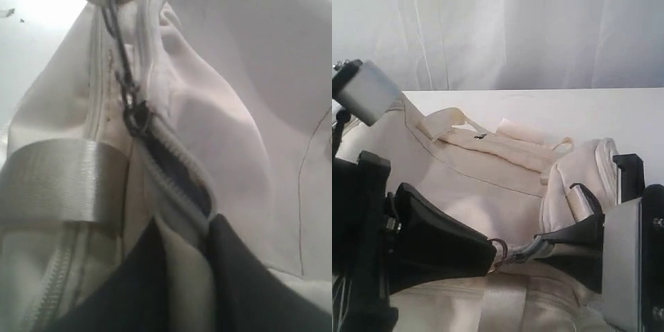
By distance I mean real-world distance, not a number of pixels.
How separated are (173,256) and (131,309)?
2.7cm

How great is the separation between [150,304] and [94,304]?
11 mm

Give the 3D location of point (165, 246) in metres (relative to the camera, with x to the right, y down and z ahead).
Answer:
(0.000, 0.023, 0.097)

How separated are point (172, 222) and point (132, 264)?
2.3cm

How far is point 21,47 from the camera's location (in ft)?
1.229

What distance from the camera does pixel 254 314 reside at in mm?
64

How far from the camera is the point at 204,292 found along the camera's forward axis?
9.1cm

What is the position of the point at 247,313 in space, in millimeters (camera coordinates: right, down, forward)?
(15, 27, 64)

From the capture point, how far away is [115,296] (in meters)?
0.074

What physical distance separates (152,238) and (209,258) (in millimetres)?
17

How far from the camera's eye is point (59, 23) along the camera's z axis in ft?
1.377

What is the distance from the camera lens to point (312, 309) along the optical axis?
0.214 ft

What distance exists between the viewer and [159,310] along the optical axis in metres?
0.076

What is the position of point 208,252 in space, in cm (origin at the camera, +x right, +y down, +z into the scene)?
(1.3, 2.6, 10.4)

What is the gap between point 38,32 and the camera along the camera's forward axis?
39.6 cm

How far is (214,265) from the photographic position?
9.4 centimetres
